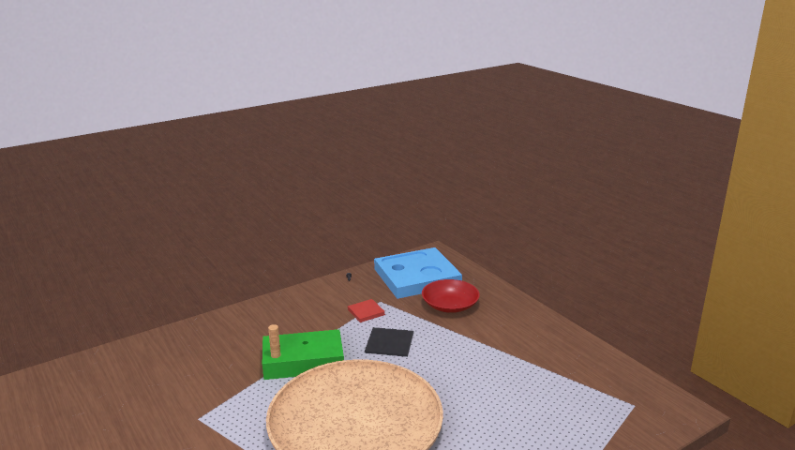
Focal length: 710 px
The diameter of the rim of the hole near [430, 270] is 4 centimeters.
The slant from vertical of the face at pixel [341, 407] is 90°.
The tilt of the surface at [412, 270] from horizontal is 0°.
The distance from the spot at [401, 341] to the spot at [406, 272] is 22 centimeters.
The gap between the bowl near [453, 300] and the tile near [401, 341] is 7 centimeters.
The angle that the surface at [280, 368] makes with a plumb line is 0°.
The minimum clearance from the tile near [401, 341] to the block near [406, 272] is 12 centimeters.
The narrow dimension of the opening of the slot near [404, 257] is 3 centimeters.
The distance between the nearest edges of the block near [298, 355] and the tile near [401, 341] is 4 centimeters.
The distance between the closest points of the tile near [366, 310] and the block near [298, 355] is 8 centimeters.
